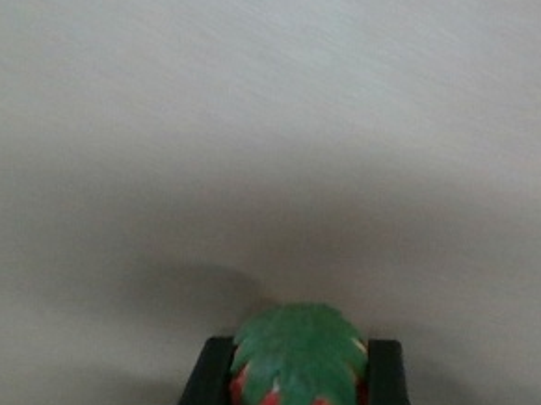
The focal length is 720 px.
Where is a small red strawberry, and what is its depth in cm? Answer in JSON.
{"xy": [296, 389], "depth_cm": 13.0}
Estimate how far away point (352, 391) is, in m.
0.134
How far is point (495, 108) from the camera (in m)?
0.171
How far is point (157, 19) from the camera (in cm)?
16.8
